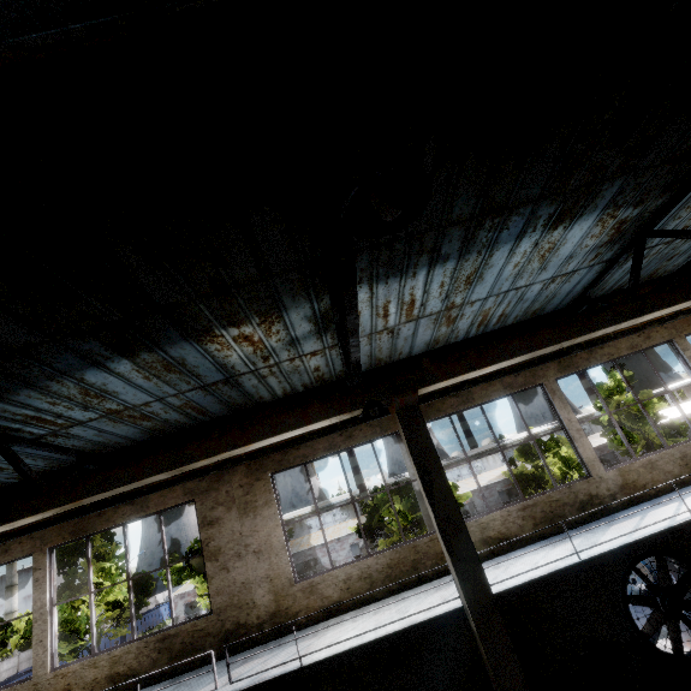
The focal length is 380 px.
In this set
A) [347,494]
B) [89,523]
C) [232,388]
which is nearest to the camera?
[232,388]

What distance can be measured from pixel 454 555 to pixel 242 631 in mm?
5660

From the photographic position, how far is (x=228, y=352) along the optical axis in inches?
300

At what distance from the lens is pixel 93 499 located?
24.1 ft

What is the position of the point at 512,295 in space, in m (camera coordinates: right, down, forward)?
(4.11, -1.24, 9.37)

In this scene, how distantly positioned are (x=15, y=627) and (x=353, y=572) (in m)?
62.9

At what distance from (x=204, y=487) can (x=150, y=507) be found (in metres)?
1.42

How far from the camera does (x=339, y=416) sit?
750cm

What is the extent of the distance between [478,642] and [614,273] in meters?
9.36

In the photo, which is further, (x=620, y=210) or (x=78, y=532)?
(x=78, y=532)

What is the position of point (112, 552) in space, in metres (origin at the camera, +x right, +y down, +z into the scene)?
(-15.54, 13.81, 25.81)

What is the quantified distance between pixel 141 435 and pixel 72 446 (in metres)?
1.45

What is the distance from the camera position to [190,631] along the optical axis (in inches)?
347

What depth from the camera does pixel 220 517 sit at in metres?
9.70

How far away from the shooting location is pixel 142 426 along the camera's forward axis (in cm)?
956

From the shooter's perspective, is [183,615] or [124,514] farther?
[183,615]

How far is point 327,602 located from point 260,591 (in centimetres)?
161

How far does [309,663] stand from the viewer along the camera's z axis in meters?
6.41

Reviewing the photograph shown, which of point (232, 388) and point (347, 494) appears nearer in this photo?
point (232, 388)

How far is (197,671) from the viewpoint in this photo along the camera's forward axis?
8351 mm

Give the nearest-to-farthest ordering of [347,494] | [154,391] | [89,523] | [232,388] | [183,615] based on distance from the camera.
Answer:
1. [154,391]
2. [232,388]
3. [89,523]
4. [183,615]
5. [347,494]

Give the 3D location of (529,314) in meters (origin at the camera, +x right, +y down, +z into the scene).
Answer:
(5.30, -0.90, 10.98)

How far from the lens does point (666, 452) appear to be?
31.8 ft
